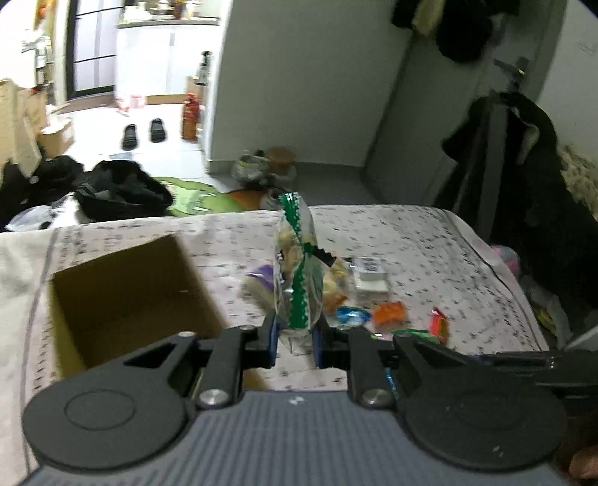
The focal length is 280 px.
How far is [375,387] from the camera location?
0.063 metres

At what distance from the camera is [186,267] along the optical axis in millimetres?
267

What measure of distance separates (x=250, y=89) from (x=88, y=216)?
0.860m

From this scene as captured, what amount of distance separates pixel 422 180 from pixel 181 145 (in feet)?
4.405

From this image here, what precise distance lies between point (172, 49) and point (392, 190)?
1979mm

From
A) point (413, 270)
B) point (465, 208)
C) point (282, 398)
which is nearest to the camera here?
point (282, 398)

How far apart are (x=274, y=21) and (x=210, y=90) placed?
0.456 meters

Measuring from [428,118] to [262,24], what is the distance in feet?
2.810

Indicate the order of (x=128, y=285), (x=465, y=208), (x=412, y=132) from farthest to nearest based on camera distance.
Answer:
(x=412, y=132) → (x=465, y=208) → (x=128, y=285)

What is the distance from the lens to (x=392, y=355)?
0.282ft

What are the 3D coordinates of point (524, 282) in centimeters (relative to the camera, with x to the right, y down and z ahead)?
(55.4, 7.8, 49.7)

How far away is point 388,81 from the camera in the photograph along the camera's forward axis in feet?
4.018

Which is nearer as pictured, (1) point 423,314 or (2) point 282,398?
(2) point 282,398

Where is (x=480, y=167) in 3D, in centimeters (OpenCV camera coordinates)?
(43.2, -19.2, 52.3)

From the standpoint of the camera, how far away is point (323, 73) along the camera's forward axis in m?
1.126

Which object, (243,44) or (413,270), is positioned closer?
(413,270)

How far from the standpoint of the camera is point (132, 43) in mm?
1443

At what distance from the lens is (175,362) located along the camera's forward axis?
2.84 inches

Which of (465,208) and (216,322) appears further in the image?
(465,208)

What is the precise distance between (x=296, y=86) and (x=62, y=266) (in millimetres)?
1208

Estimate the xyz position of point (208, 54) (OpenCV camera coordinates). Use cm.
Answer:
(-44.9, -101.4, 113.5)

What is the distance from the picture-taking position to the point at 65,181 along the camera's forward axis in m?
0.909

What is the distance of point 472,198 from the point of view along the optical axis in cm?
55.4
